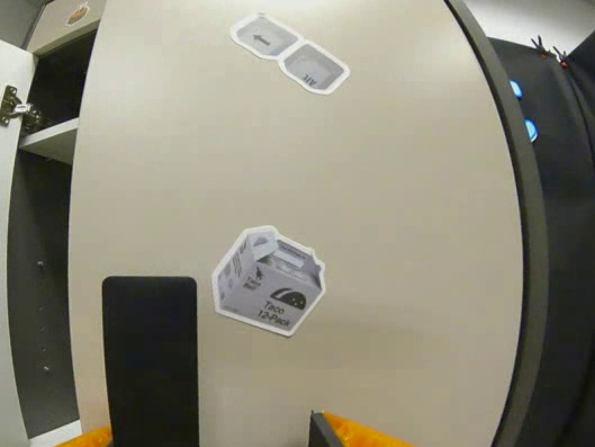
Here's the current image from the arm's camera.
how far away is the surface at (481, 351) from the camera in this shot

17.6cm.

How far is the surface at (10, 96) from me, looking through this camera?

32.2cm.

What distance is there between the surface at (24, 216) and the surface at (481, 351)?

48.7cm.

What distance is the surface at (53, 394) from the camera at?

34.2cm.

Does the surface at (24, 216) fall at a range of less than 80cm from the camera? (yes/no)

Yes.

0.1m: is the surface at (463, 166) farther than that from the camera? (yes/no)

Yes.

